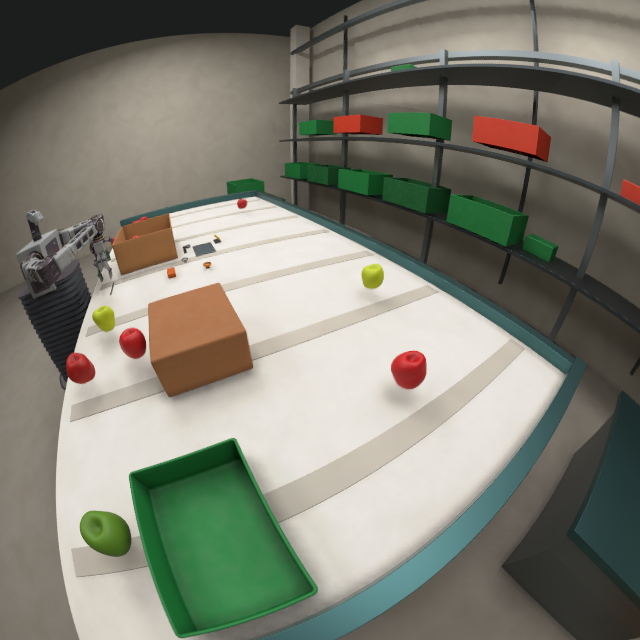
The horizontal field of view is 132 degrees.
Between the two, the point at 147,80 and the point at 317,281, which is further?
the point at 147,80

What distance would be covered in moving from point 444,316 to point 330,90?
3.61 meters

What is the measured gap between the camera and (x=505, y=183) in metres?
2.17

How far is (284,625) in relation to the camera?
297 mm

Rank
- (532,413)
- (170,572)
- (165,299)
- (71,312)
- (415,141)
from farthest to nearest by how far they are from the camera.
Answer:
(415,141) > (71,312) > (165,299) > (532,413) > (170,572)

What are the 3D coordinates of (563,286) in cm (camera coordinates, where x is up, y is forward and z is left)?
(32.4, 195.7, -235.4)

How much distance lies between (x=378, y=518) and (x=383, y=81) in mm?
3614

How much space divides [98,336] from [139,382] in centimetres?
45.9

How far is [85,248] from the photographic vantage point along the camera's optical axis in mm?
4154

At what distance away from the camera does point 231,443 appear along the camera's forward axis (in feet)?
1.86

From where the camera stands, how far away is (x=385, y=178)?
258.5 centimetres

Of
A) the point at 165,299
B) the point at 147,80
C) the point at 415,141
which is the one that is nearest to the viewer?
the point at 165,299

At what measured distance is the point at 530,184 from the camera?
1929mm

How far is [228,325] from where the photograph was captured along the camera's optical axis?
0.81 metres

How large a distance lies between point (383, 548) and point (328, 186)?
12.767 feet

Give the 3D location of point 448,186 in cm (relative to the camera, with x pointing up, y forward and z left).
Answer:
(158.2, 280.2, -152.3)

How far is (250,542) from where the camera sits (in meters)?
0.44

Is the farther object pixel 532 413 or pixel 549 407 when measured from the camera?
pixel 532 413

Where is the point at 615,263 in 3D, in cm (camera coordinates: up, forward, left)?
(49.1, 139.9, -256.8)

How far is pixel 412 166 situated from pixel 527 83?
2003mm

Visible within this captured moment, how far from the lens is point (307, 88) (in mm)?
3659

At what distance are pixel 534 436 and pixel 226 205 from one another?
11.090ft

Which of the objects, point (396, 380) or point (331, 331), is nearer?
point (396, 380)
